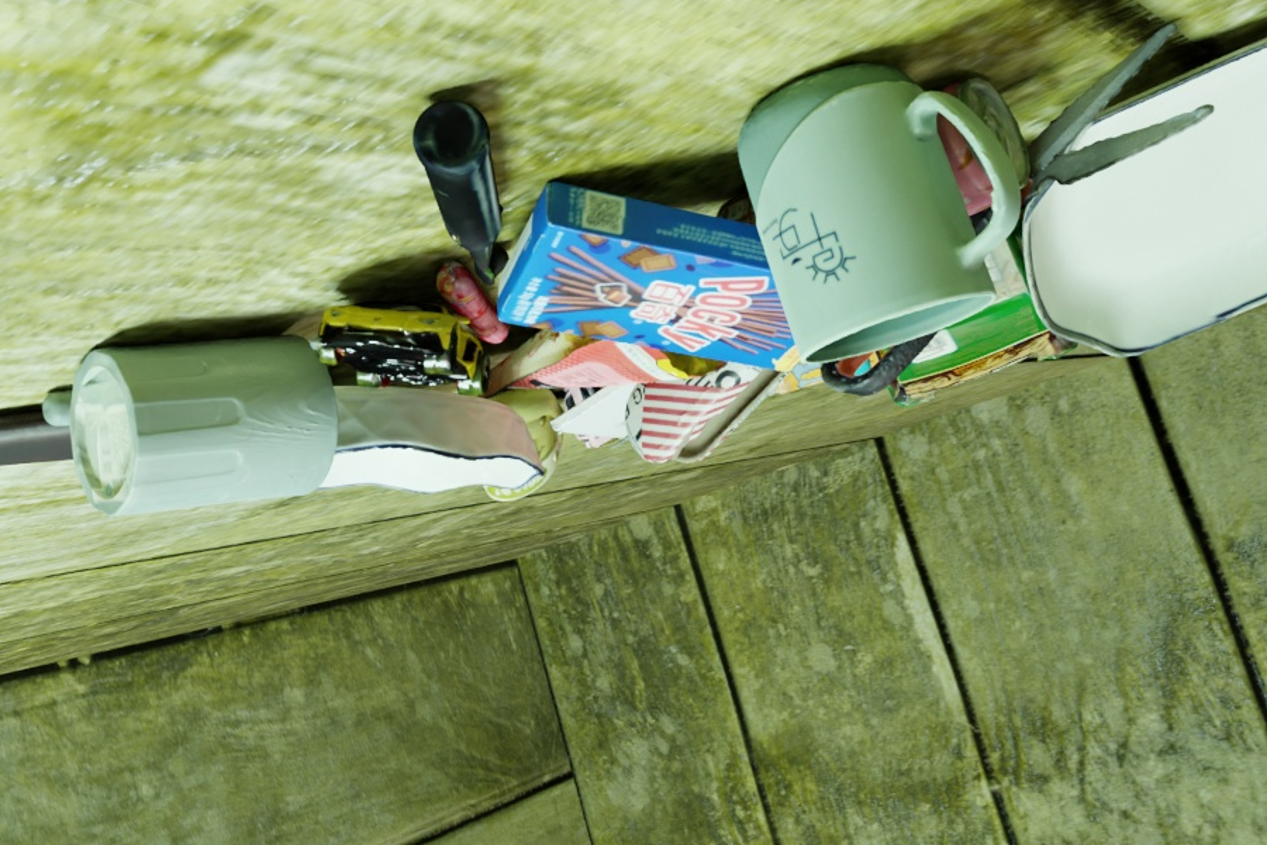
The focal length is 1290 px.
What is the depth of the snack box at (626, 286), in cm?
60.6
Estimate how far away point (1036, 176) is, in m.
0.616
